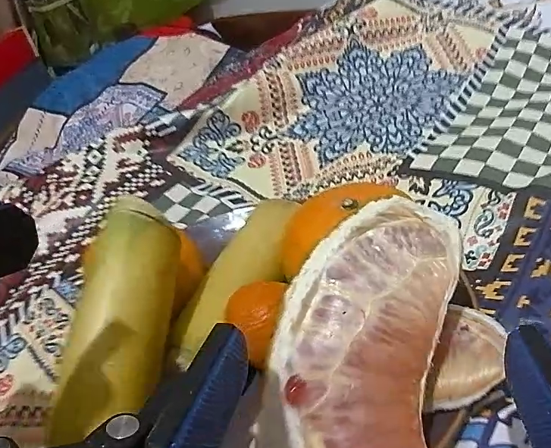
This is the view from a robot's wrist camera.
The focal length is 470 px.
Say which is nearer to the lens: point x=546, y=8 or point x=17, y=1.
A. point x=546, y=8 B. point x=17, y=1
A. point x=546, y=8
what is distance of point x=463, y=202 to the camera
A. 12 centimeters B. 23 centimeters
B. 23 centimeters
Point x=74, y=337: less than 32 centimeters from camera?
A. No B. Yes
B. Yes
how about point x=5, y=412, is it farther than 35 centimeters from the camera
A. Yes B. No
B. No
